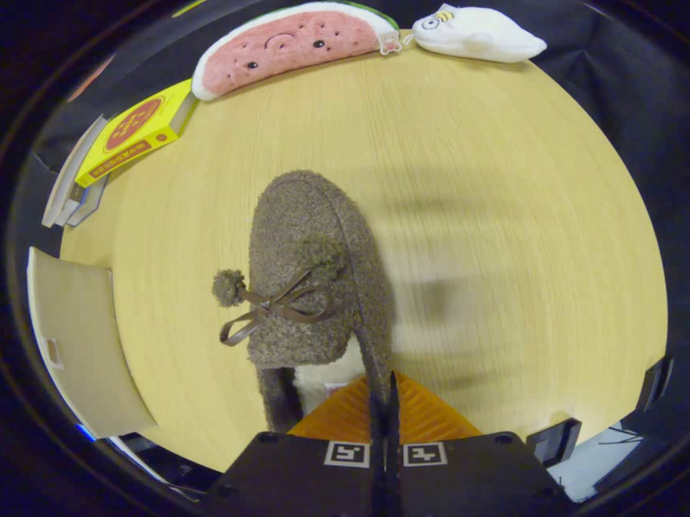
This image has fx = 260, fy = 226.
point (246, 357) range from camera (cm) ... 18.4
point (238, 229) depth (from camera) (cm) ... 21.6
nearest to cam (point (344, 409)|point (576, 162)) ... point (344, 409)
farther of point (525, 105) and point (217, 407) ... point (525, 105)
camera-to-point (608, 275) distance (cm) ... 14.2
